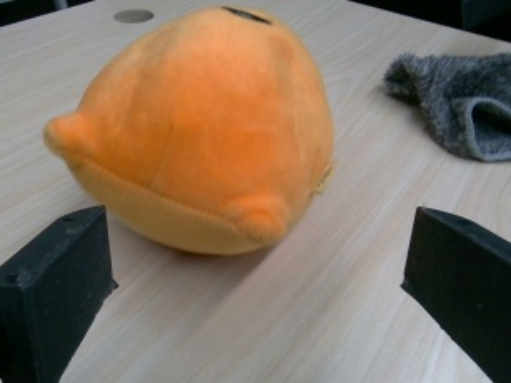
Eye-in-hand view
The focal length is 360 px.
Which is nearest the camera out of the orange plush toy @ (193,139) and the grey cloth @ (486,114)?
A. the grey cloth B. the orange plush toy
B.

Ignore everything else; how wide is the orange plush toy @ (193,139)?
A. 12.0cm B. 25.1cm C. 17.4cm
A.

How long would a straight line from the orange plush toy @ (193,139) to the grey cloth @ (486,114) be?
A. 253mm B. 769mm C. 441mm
A.

